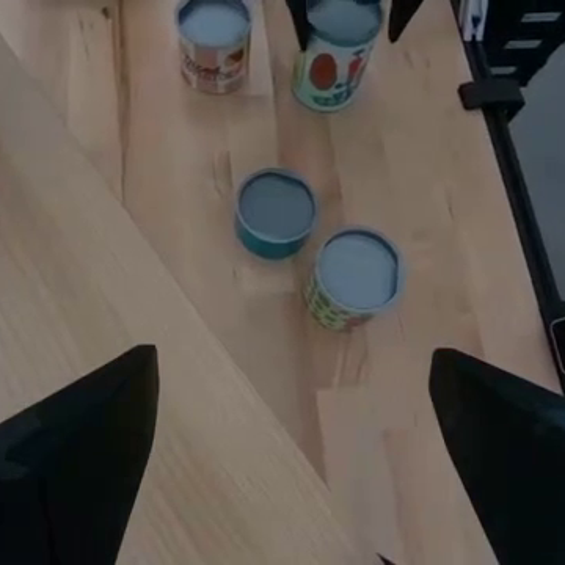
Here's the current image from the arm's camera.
- Before I do anything, I need to know how wide the blue can seen at (275,206) is.
- 6.3 centimeters
- What distance is the blue can seen at (275,206) from the camera at?
- 40.1 centimeters
